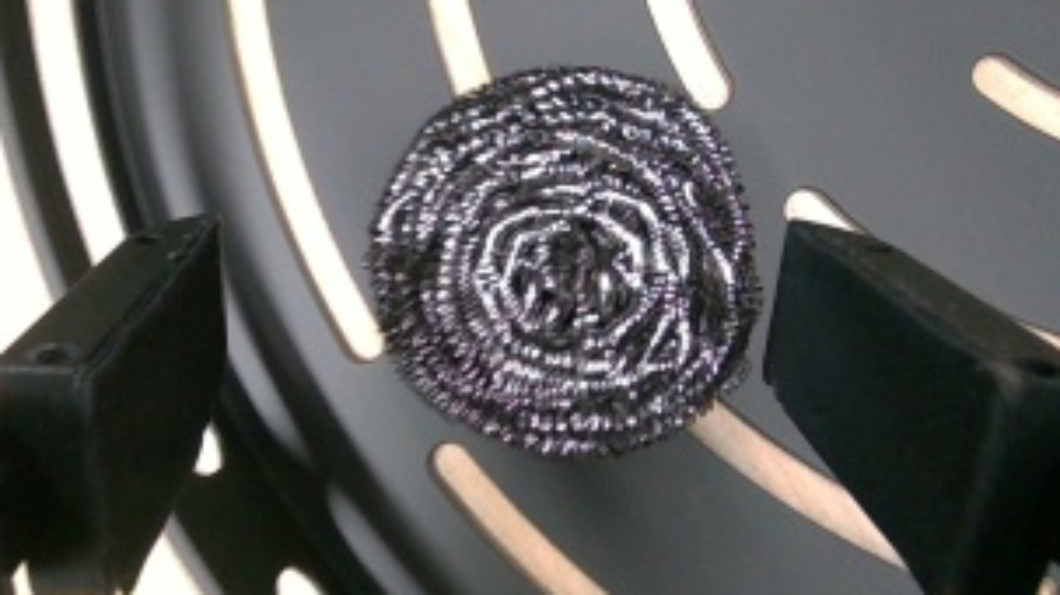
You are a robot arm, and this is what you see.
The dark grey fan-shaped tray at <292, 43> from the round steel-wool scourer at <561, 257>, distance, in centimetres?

About 7.6 cm apart.

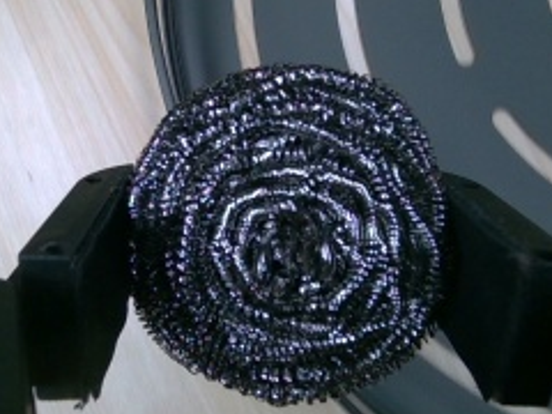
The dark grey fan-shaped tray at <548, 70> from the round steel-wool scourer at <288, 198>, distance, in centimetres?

About 16.9 cm apart.

